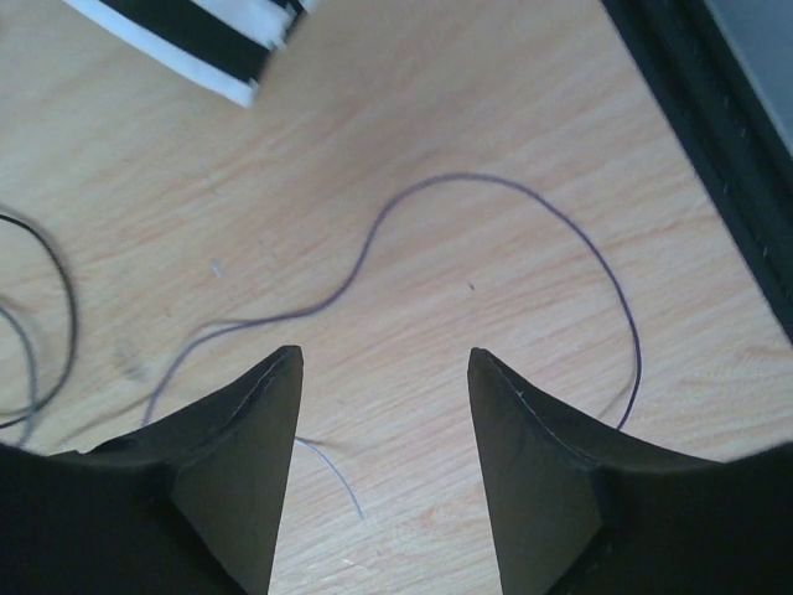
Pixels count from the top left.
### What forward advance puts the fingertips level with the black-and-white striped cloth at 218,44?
Estimated 147 millimetres.

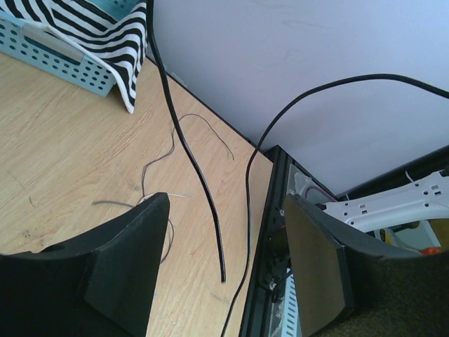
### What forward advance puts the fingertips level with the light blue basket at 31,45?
Estimated 323 millimetres.

